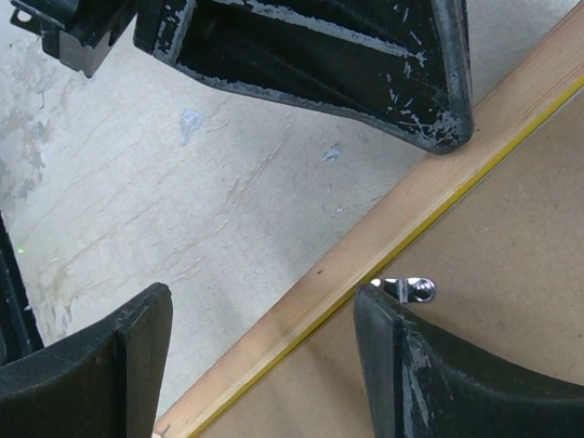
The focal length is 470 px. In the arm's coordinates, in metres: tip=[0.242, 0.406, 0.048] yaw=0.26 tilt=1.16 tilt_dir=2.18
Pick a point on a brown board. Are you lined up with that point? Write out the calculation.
Brown board: at (567, 257)
Going straight down, the gripper lands at: (301, 294)
Error right in the picture ≈ 0.081 m
Error up in the picture ≈ 0.008 m
Picture right, in the arm's axes = (cos(yaw), sin(yaw)) = (cos(0.26), sin(0.26)) = (0.966, 0.257)
Picture up, in the arm's axes = (-sin(yaw), cos(yaw)) = (-0.257, 0.966)
Move = error right · picture right + error up · picture up = 0.081 · (0.966, 0.257) + 0.008 · (-0.257, 0.966) = (0.076, 0.029) m
Goal = tip + move = (0.242, 0.406) + (0.076, 0.029) = (0.318, 0.435) m
Length of the move = √(0.076² + 0.029²) = 0.081 m
Lined up (within 0.02 m)? 0.081 ≥ 0.02, so no
